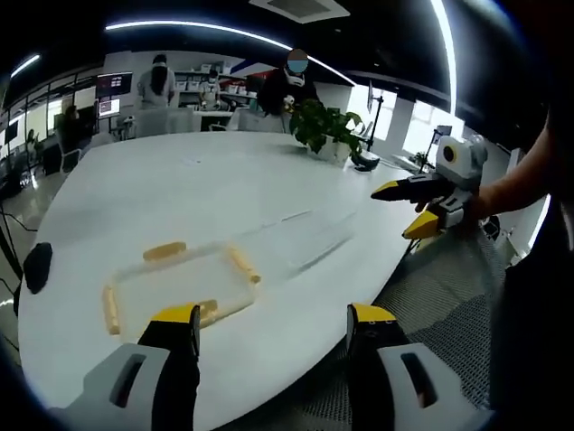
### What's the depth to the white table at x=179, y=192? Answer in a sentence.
Along the camera's viewing axis, the white table at x=179, y=192 is 37.4cm out.

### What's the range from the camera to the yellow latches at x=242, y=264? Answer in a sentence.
From the lens, the yellow latches at x=242, y=264 is about 24.6cm away.

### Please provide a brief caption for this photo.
Grippers at a white table in an office

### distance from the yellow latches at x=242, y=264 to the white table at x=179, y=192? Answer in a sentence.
From the yellow latches at x=242, y=264 to the white table at x=179, y=192 it is 24.8cm.

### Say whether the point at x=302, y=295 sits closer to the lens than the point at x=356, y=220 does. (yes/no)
Yes.

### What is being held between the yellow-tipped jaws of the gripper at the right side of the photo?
Nothing

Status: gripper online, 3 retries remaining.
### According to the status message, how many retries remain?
3 retries

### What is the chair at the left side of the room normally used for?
Sitting

